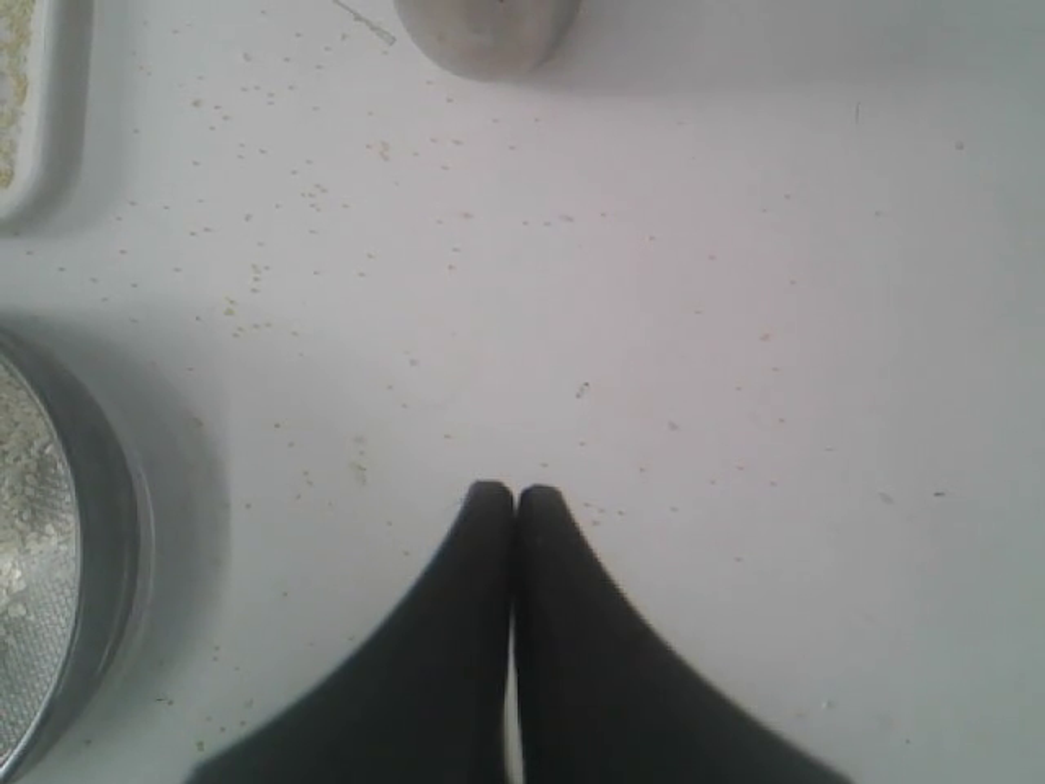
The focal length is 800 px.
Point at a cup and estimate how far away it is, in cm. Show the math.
Pixel: (487, 33)
Edge pixels: (412, 40), (562, 40)
Size in pixels = 562 - 412 = 150 px
Real size: about 6.2 cm
Depth = focal length * real size / size in pixels = 800 * 6.2 / 150 = 33.1 cm
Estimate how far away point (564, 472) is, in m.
0.322
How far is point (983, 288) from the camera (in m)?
0.324
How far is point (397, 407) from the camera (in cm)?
33.0
